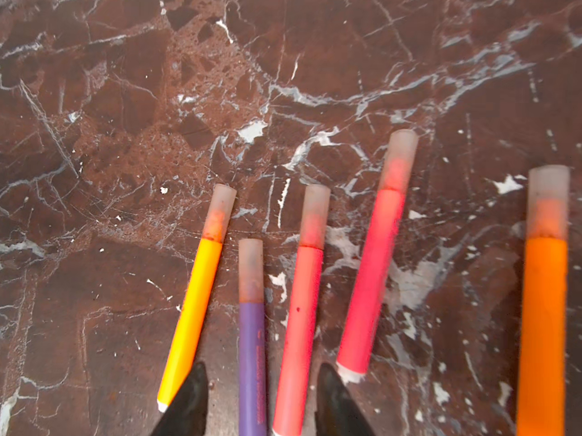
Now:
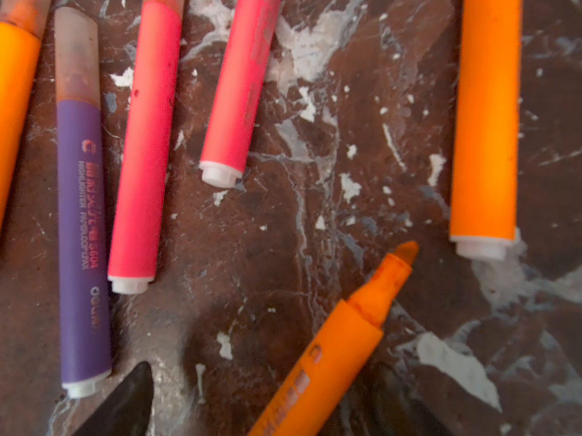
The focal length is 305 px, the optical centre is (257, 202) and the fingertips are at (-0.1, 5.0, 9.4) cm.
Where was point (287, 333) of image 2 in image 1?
out of view
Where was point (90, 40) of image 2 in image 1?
[260, 256]
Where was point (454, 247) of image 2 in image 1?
out of view
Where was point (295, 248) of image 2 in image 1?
[401, 431]
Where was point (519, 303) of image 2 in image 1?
out of view
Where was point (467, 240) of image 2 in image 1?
out of view
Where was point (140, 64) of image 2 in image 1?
[297, 288]
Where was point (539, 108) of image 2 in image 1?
[581, 364]
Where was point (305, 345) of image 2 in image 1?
out of view
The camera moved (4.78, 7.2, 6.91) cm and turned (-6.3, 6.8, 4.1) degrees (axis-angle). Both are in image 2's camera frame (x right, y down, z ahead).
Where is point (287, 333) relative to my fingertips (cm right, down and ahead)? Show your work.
In image 1: out of view, so can't triangulate
Estimated depth ≈ 10.3 cm
Right of the camera ≈ 1.0 cm
Down from the camera ≈ 4.2 cm
Offset = (right, down, depth) − fingertips = (1.0, 4.2, 10.3) − (-0.1, 5.0, 9.4) = (1.1, -0.8, 0.9) cm
Between the fingers? maybe
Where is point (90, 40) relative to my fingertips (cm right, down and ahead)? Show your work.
In image 1: (260, 256)
Lens distortion: small
Corrected for the turn = (260, 256) rotated by (6.3, -6.8, -4.1) degrees = (227, 223)
Parallax in y = 223 − 40 = 183 px
Pixels from centre = 223 − 202 = 21 px
Depth = (focal length × move down − pixels from centre × move ahead) ÷ parallax = (305 × 7.2 − 21 × 6.91) ÷ 183 = (2196 − 145.11) ÷ 183 = 2050.89 ÷ 183 = 11.2 cm
Right of the camera ≈ -6.1 cm
Down from the camera ≈ -5.6 cm
Offset = (right, down, depth) − fingertips = (-6.1, -5.6, 11.2) − (-0.1, 5.0, 9.4) = (-6.0, -10.6, 1.8) cm
Between the fingers? no
